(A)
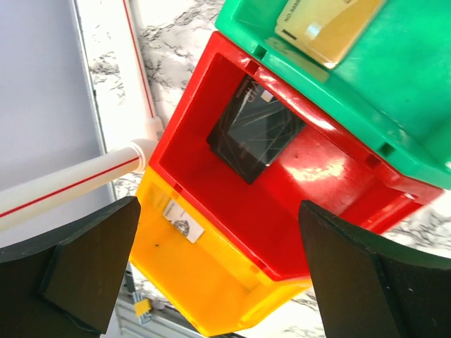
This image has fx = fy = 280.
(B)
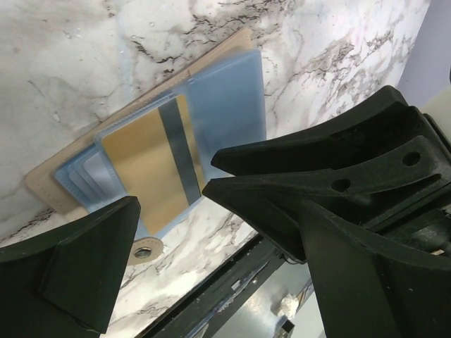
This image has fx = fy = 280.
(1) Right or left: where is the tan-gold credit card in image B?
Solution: left
